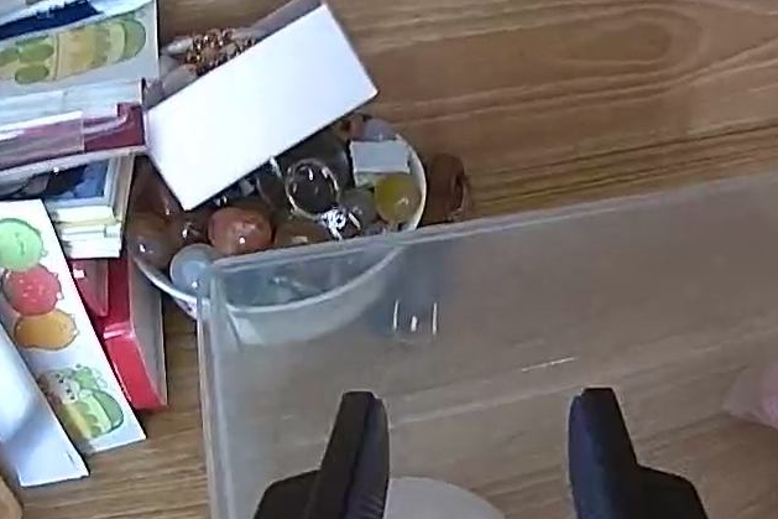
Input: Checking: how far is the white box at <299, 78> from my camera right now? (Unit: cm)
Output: around 22.0cm
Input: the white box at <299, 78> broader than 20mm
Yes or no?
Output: yes
